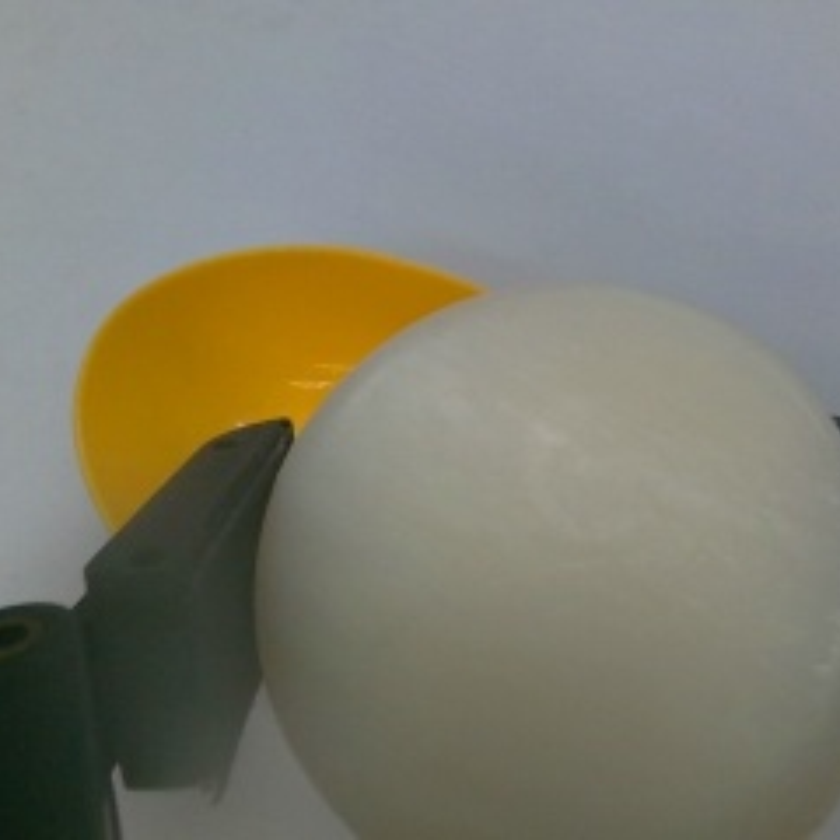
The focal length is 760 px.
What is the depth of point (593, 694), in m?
0.067
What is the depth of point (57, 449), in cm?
20.1
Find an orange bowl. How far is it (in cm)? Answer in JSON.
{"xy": [218, 358], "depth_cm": 15.9}
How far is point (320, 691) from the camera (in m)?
0.074
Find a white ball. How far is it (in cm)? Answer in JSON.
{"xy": [579, 561], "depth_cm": 6.9}
